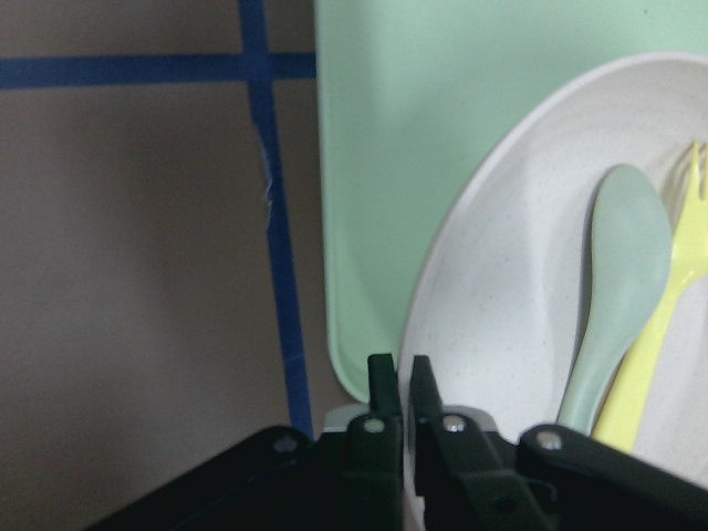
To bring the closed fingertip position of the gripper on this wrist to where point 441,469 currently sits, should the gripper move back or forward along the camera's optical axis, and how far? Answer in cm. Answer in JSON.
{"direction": "back", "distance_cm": 5.5}

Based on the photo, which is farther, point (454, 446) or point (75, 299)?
point (75, 299)

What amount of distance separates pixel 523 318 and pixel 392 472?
0.365 feet

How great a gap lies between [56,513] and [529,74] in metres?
0.28

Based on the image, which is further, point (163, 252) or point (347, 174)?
point (347, 174)

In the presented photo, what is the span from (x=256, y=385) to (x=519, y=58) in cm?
19.4

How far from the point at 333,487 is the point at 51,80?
0.17 metres

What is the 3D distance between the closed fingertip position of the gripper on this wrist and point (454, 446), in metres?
0.05

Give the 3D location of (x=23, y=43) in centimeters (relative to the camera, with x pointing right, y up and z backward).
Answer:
(-11.3, 7.4, -17.2)

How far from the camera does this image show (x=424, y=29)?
23.0cm

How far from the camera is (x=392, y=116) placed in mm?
230

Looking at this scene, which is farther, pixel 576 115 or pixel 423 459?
pixel 576 115

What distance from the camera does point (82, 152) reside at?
0.18 m

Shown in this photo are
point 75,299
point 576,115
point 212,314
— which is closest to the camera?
point 576,115

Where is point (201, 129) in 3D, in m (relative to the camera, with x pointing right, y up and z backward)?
(-0.062, 0.051, -0.198)

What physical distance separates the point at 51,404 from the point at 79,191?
0.08 metres

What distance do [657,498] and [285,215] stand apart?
163mm

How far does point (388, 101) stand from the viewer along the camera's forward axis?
0.23 metres

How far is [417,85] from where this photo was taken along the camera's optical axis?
23.2 centimetres

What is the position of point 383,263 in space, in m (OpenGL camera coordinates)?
(0.009, 0.000, -0.237)

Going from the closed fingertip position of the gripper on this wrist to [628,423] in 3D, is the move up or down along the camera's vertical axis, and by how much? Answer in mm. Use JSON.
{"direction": "down", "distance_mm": 29}

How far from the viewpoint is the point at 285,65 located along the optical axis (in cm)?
20.8

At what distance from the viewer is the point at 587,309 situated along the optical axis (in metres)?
0.20

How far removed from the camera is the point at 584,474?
0.335 feet

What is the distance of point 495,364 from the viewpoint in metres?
0.19

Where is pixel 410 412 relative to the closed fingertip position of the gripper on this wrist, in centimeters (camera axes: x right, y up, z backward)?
(0.0, 0.2, 3.2)

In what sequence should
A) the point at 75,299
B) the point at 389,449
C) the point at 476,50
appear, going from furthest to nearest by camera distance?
1. the point at 476,50
2. the point at 75,299
3. the point at 389,449
